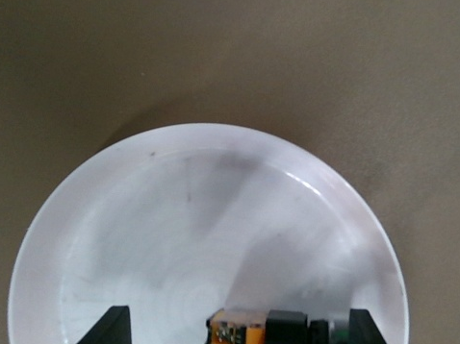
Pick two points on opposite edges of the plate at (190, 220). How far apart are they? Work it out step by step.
Physical size ≈ 17.6 cm
Opposite edges: (14, 268), (399, 268)
Size in the image = 399 - 14 = 385 px
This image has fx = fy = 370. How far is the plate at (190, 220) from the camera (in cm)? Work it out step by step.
Depth = focal length × physical size / size in the image = 370 × 17.6 / 385 = 16.9 cm
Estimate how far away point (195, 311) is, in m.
0.18
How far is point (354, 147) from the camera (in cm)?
17.9
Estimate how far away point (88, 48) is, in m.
0.18
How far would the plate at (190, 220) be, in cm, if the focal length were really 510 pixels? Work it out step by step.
Depth = focal length × physical size / size in the image = 510 × 17.6 / 385 = 23.3 cm
